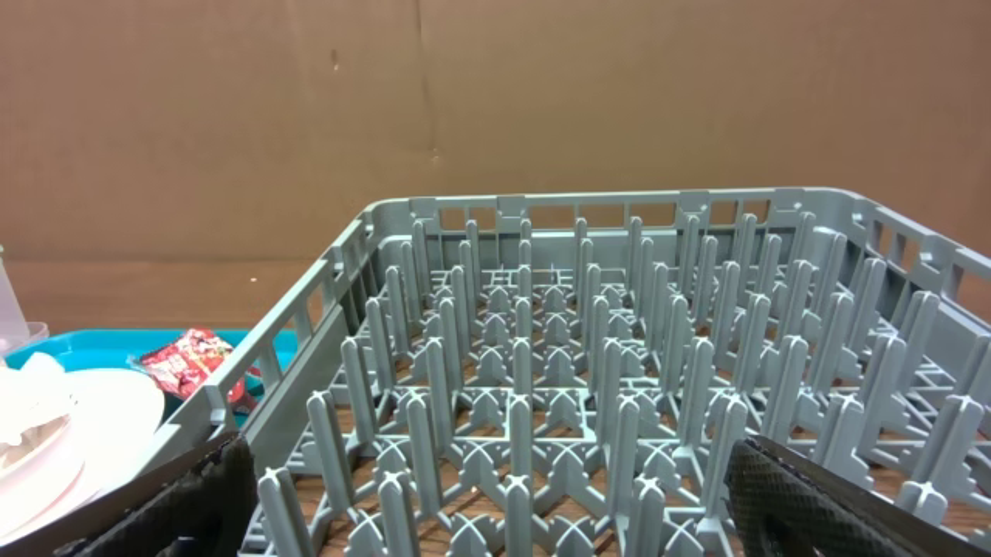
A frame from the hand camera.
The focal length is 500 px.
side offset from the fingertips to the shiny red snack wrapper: 0.26 meters left
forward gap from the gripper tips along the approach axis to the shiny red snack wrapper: 0.27 meters
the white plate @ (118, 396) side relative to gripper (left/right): left
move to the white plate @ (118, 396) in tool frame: 0.28 meters left; 0.17 meters down; 0.23 meters forward
